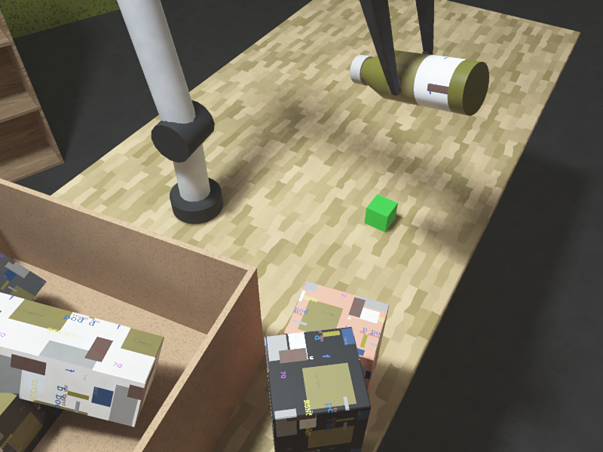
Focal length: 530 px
the depth at the box at (316,392)? No need to be exact.
=> approx. 16 inches
I need to know: is the bottle at (428,80) over 40 inches from the camera? Return a boolean.
=> false
In terms of distance to the camera, which is greater: the spot at (357,398) or the spot at (123,4)?
=> the spot at (123,4)
Check whether the distance from the camera to the cube at (381,212) exceeds 20 inches. Return a boolean.
=> true
